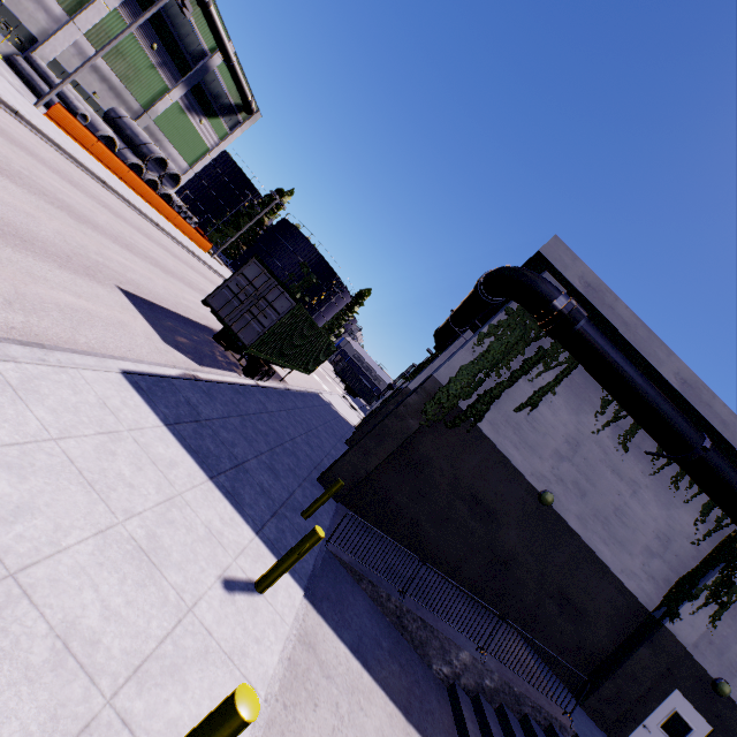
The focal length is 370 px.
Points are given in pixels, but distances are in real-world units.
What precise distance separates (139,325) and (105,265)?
2952 mm

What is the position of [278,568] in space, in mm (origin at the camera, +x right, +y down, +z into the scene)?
(-1291, 2853, 5262)

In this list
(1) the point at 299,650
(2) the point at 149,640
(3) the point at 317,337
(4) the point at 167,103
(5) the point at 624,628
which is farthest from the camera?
(4) the point at 167,103

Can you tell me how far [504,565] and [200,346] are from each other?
1250cm

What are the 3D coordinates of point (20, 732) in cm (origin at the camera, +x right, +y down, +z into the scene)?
(-221, 231, 234)

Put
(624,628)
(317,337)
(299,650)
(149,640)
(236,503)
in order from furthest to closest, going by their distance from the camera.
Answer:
(317,337), (624,628), (236,503), (299,650), (149,640)

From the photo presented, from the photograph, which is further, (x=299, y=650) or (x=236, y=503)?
(x=236, y=503)

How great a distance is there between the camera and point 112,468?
4703 mm

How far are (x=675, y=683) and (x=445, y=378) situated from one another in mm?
11316

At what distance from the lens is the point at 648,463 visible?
465 inches

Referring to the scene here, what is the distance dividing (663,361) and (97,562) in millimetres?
13895

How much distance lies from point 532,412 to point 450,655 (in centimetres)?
718

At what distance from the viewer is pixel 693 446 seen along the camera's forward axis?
10.2 meters

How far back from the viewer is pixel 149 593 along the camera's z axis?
12.5 feet

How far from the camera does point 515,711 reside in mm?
8055

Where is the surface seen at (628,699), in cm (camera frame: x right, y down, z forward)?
(760, 969, 1078)

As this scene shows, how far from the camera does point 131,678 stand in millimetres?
3090

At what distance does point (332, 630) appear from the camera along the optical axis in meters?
6.14

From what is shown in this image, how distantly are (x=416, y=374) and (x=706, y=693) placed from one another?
16.6 metres

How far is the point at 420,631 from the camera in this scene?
27.0 feet

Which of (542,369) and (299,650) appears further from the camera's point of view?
(542,369)

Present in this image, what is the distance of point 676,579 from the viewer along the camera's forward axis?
11.5 meters

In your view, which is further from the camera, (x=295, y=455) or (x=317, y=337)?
(x=317, y=337)
